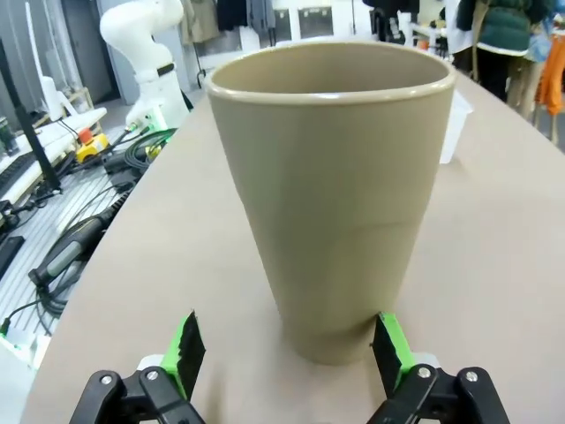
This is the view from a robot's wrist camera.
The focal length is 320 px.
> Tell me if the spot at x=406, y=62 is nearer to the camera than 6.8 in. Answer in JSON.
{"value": true}
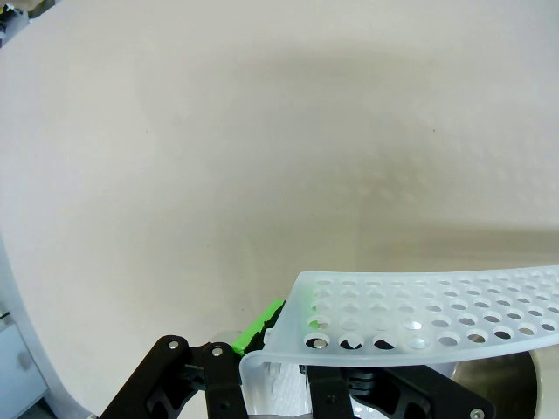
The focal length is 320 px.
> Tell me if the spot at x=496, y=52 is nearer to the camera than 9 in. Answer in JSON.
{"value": true}
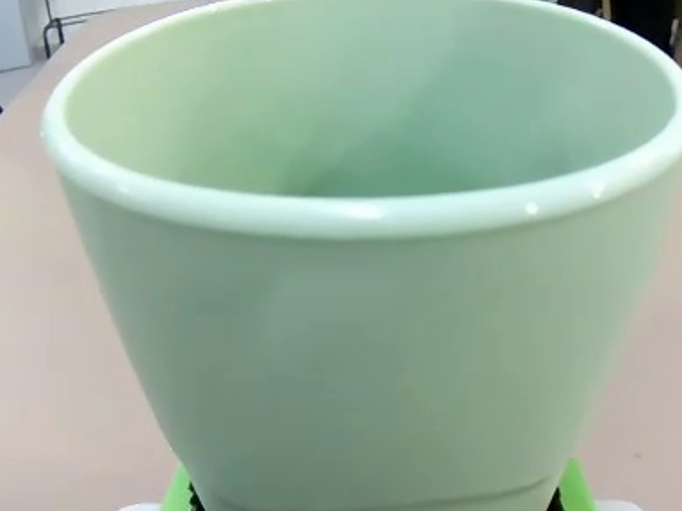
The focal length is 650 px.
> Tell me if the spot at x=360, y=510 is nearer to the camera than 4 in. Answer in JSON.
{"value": true}
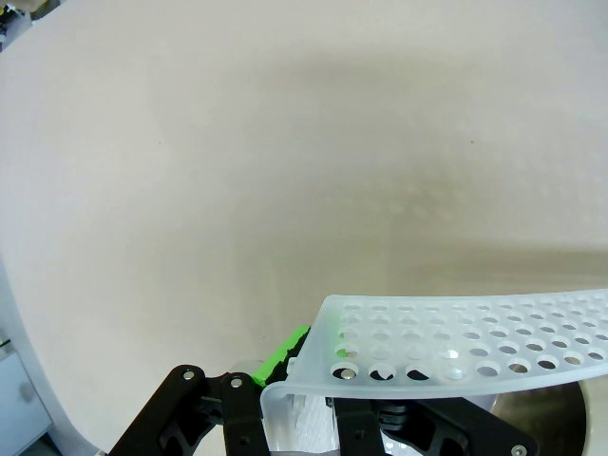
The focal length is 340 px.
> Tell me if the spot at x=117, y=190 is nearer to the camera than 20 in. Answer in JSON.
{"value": true}
